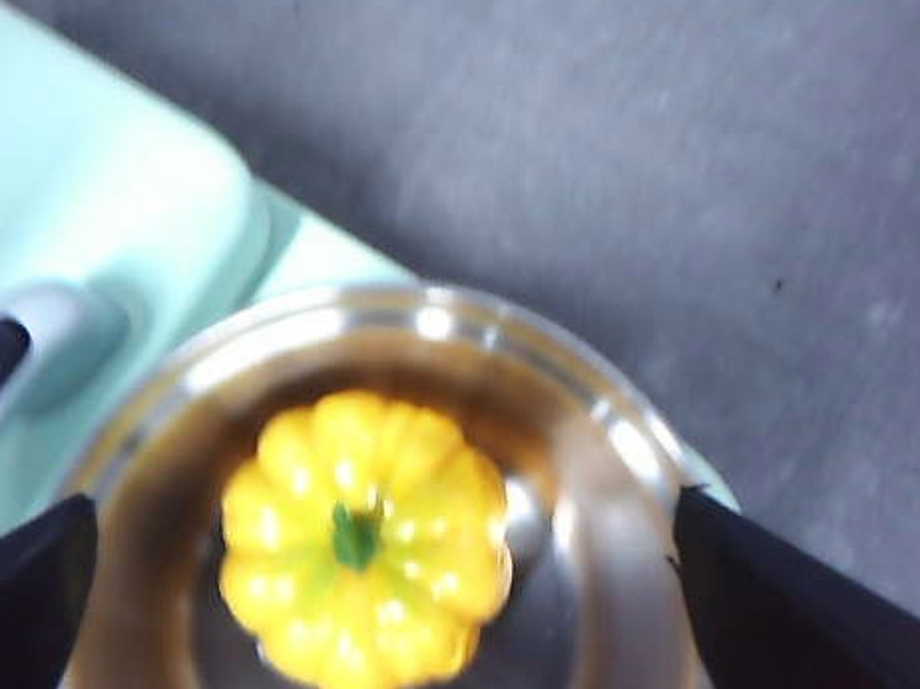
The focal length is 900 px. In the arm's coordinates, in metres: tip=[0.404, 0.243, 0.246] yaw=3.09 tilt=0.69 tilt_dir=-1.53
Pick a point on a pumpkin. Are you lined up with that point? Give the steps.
Pumpkin: at (361, 546)
Going straight down, the gripper lands at: (411, 555)
Error right in the image ~ -0.013 m
Error up in the image ~ 0.002 m
Image right, in the arm's axes = (cos(yaw), sin(yaw)) = (cos(3.09), sin(3.09)) = (-0.999, 0.052)
Image up, in the arm's axes = (-sin(yaw), cos(yaw)) = (-0.052, -0.999)
Move = error right * image right + error up * image up = -0.013 * (-0.999, 0.052) + 0.002 * (-0.052, -0.999) = (0.013, -0.003) m
Target = tip + move = (0.404, 0.243) + (0.013, -0.003) = (0.417, 0.240) m
Length of the move = sqrt(0.013**2 + (-0.003)**2) = 0.013 m
Lined up (within 0.02 m)? 0.013 < 0.02, so yes
